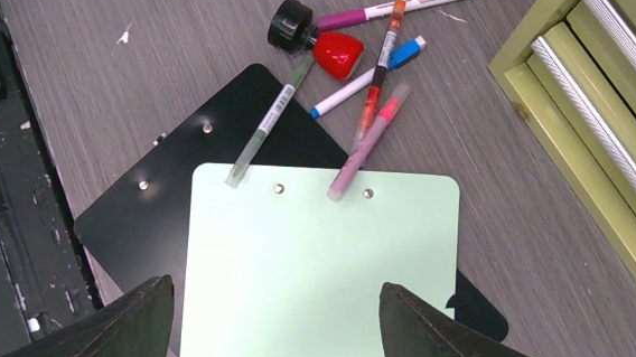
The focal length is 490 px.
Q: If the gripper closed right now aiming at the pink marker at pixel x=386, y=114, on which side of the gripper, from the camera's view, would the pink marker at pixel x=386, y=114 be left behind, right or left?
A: right
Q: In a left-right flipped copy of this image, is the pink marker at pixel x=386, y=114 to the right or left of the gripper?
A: left
